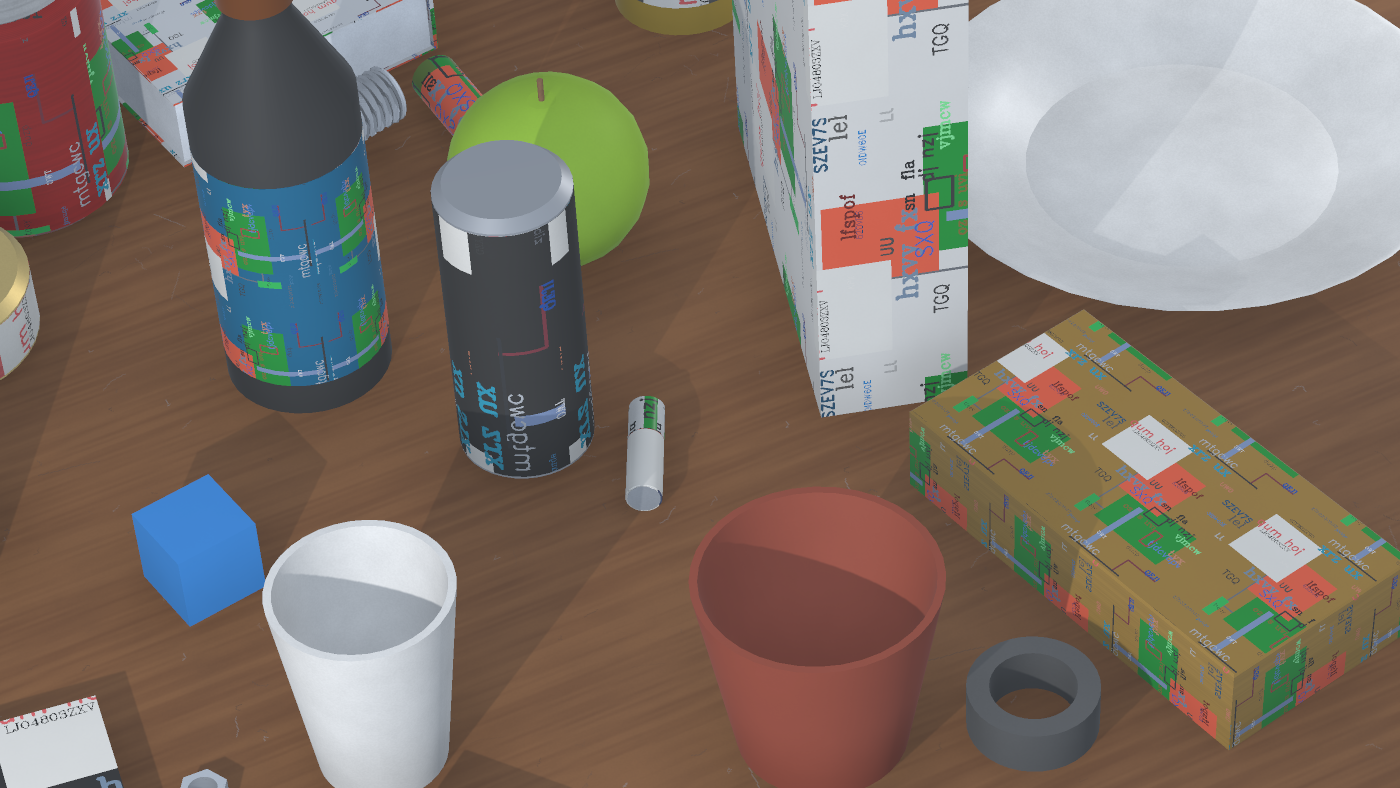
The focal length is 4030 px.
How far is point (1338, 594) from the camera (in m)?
1.447
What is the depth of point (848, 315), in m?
1.547
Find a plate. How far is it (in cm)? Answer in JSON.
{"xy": [1184, 147], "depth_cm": 168.5}
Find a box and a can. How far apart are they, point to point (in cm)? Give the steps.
Box: pixel (1158, 526), depth ≈ 147.6 cm
Can: pixel (514, 307), depth ≈ 149.8 cm
Offset across the image ≈ 25.0 cm
Depth offset = 149.8 - 147.6 = 2.2 cm
Distance = sqrt(offset across the image^2 + depth offset^2) = sqrt(25.0^2 + 2.2^2) = 25.1 cm
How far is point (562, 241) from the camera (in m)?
1.490
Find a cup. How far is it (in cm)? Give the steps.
Pixel: (819, 612)
Opposite edges: (703, 637), (933, 637)
Span in the image = 933 - 703 = 230 px
Real span ≈ 8.0 cm
Depth = focal length * real span / span in the image = 4030 * 8.0 / 230 = 140.2 cm
